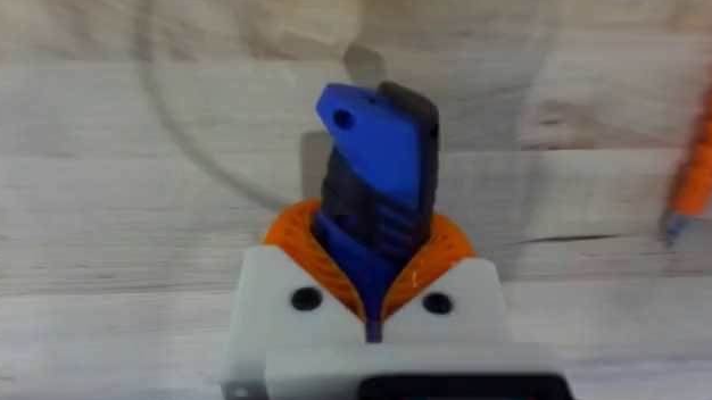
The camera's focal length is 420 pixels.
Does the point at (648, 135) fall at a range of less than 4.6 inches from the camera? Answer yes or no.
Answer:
No
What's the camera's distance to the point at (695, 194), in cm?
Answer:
22.3 centimeters
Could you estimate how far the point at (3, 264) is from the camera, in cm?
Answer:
24.2 centimeters
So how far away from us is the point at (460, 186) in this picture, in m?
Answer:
0.228 meters
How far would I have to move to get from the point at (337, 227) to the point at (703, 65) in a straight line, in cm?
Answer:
19.4 centimeters
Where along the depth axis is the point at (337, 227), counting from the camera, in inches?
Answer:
6.6 inches
